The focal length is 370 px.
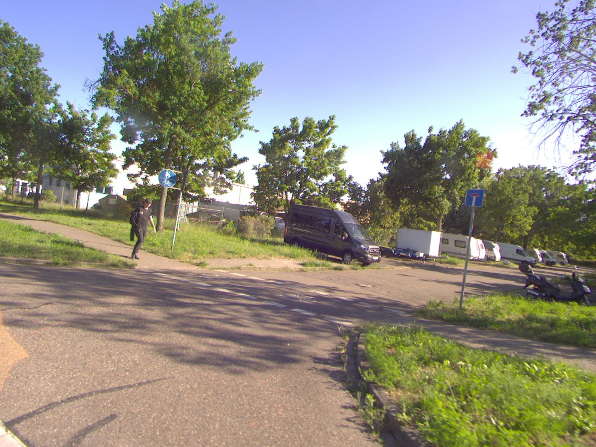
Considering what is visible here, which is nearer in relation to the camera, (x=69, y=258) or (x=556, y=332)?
(x=556, y=332)

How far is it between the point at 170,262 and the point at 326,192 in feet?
62.9

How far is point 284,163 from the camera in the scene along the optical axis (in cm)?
2715

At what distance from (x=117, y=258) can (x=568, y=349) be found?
10838 millimetres

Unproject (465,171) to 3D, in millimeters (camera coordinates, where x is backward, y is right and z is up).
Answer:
(-28199, 12838, 3839)

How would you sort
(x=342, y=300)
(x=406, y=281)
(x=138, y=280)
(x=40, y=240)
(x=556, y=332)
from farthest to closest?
1. (x=406, y=281)
2. (x=40, y=240)
3. (x=342, y=300)
4. (x=138, y=280)
5. (x=556, y=332)

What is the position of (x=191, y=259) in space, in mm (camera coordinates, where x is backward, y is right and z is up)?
(-12715, -3692, -1188)

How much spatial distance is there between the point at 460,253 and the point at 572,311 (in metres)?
28.1

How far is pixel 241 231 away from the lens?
77.5ft

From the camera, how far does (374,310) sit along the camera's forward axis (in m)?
8.37

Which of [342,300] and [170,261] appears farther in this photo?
[170,261]

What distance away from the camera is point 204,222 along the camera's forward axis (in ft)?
88.7

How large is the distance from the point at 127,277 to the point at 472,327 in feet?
24.7

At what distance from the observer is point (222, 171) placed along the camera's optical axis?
25785 millimetres

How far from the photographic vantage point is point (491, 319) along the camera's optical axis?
25.6ft

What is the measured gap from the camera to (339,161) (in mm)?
27222

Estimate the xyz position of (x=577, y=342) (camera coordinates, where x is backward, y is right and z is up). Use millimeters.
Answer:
(-6682, 5132, -2097)

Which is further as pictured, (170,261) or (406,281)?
(406,281)

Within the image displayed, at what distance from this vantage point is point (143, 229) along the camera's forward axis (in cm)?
1112

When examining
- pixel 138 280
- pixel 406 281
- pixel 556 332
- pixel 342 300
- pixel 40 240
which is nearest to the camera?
pixel 556 332

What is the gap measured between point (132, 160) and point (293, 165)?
33.9ft

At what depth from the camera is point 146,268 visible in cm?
1024

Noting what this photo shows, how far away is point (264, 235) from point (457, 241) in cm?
2211
